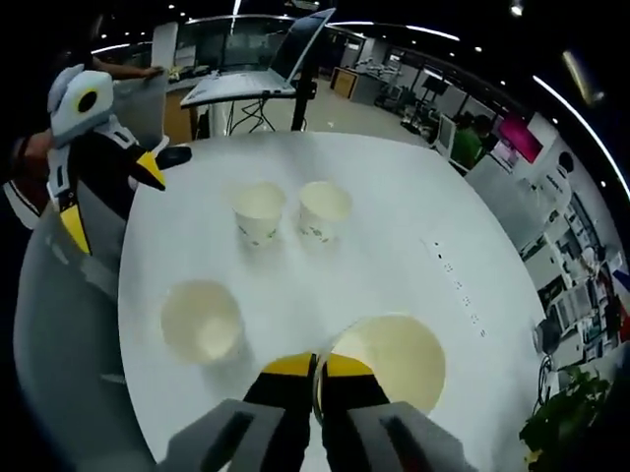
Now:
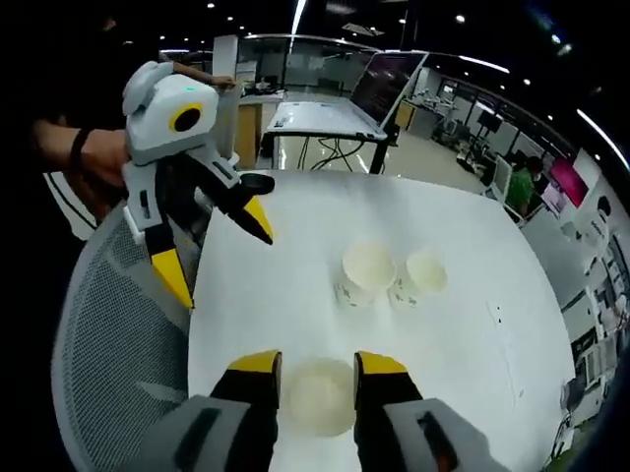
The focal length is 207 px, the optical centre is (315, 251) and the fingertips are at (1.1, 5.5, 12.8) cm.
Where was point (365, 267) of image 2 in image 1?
[255, 202]
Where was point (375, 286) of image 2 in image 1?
[265, 216]
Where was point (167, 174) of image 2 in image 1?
[84, 153]
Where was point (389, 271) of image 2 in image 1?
[279, 201]
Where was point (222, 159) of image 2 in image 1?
[123, 129]
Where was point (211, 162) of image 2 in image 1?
[112, 133]
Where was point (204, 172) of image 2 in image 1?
[108, 144]
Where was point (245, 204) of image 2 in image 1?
[138, 158]
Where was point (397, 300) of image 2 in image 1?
[303, 235]
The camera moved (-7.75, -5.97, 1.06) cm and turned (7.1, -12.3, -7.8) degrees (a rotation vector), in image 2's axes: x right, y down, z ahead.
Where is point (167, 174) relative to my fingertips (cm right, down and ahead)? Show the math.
In image 1: (84, 153)
Lens distortion: too large to triangulate
Depth ≈ 15.5 cm
Right of the camera ≈ -14.6 cm
Down from the camera ≈ -7.7 cm
Offset = (right, down, depth) − fingertips = (-14.6, -7.7, 15.5) − (1.1, 5.5, 12.8) = (-15.7, -13.2, 2.7) cm
If I closed now, would that point be between the fingertips? no
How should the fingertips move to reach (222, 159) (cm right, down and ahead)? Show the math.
In image 1: (123, 129)
Lens distortion: too large to triangulate
Depth ≈ 17.9 cm
Right of the camera ≈ -9.4 cm
Down from the camera ≈ -9.3 cm
Offset = (right, down, depth) − fingertips = (-9.4, -9.3, 17.9) − (1.1, 5.5, 12.8) = (-10.5, -14.8, 5.1) cm
If I closed now, would that point be between the fingertips? no
